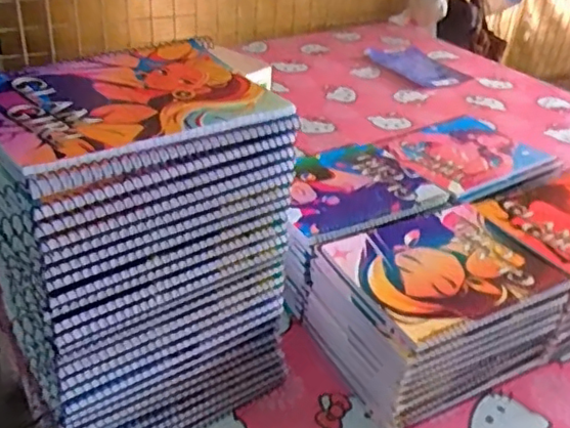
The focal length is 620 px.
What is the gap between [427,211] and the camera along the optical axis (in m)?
0.690

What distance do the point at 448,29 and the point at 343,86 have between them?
2.082ft

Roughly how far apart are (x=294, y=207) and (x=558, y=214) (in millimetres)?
300

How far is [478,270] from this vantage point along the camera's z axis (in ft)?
1.986

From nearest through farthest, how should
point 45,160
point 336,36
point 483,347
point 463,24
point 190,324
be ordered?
point 45,160
point 190,324
point 483,347
point 336,36
point 463,24

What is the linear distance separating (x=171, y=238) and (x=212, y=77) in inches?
5.34

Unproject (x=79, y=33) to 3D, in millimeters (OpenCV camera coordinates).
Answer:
(-462, -406, 1377)

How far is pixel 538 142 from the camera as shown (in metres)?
1.181

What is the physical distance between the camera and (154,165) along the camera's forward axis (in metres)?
0.387

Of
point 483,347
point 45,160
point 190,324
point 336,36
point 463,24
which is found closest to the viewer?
point 45,160

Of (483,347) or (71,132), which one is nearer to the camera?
(71,132)

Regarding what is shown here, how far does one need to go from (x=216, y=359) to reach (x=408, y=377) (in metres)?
0.165

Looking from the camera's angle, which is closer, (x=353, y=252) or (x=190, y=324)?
(x=190, y=324)

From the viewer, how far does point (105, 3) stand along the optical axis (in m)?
1.308

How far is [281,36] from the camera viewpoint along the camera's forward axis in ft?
5.221

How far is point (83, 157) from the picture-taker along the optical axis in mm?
362

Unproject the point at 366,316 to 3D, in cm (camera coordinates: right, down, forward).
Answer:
(7.5, 9.4, 57.0)

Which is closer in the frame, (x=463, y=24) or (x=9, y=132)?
(x=9, y=132)

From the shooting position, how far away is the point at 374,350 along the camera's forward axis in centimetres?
56.2

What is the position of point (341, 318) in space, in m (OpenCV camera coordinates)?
(0.055, 0.102, 0.601)

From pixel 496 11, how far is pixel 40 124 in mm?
1918

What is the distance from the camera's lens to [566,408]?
24.36 inches

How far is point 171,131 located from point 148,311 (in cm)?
13.6
